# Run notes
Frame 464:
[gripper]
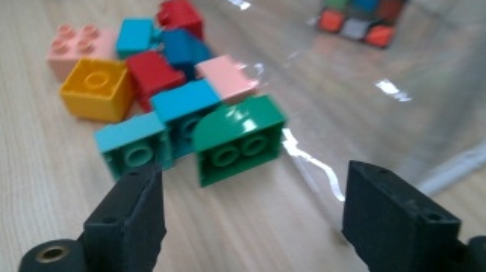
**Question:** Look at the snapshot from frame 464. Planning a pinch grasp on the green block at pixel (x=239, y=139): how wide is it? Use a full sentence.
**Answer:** To fit around the green block at pixel (x=239, y=139), the fingers should spread 4.6cm.

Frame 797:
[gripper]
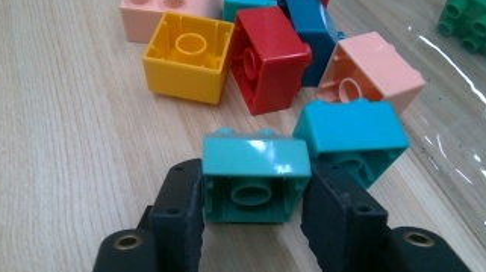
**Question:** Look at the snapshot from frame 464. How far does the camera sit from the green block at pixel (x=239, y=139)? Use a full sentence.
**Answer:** From where the picture was taken, the green block at pixel (x=239, y=139) is about 16.5cm away.

